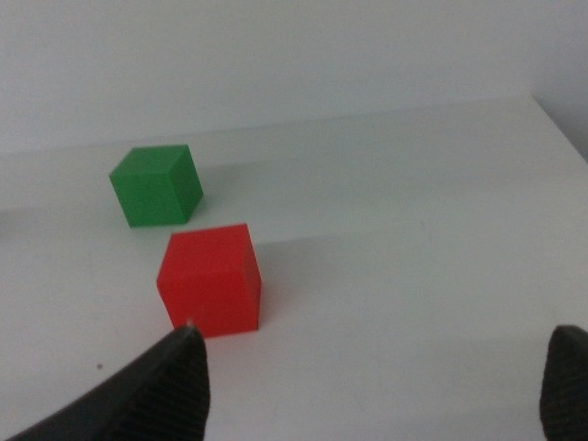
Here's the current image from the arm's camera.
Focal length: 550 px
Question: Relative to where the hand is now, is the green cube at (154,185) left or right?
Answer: left

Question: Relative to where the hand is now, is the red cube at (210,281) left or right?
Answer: left

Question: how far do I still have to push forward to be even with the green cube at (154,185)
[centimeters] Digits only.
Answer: 32.9

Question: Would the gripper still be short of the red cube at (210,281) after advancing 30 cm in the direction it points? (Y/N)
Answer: N.

